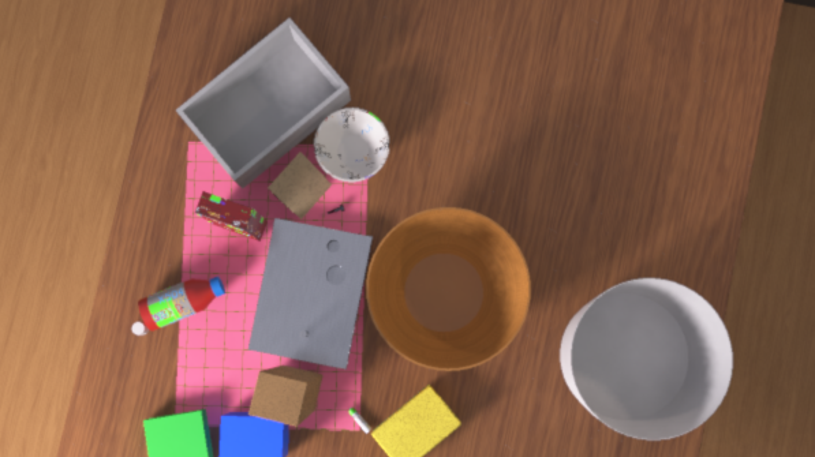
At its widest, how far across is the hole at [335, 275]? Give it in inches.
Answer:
1.2 inches
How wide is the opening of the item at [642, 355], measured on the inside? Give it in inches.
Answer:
8.6 inches
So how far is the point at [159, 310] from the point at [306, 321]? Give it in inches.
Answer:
8.7 inches
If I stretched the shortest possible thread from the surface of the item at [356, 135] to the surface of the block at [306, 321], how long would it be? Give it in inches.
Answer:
3.0 inches
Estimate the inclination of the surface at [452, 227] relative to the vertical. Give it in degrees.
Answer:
29°
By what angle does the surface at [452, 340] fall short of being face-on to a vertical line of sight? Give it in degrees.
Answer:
51°
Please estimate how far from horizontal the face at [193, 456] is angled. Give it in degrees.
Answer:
0°
